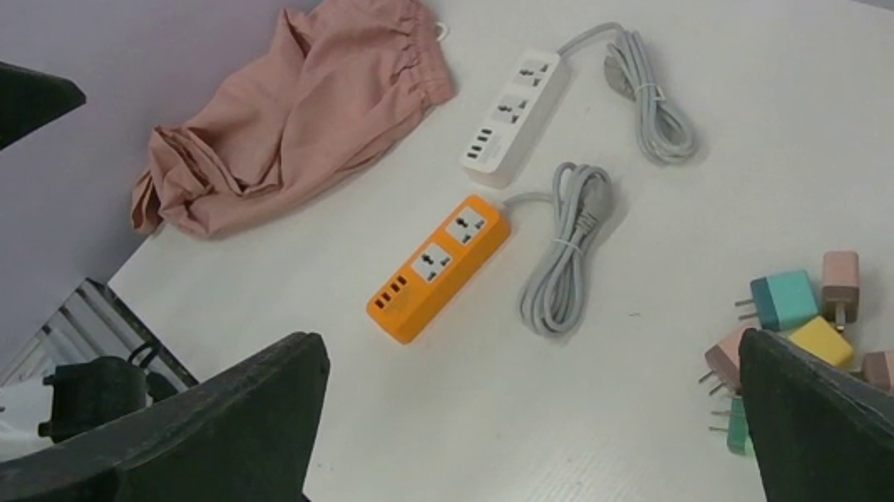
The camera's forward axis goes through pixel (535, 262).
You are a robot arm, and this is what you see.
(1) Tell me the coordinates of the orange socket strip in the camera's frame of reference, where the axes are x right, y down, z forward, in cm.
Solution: (-10.8, 2.2, 69.5)
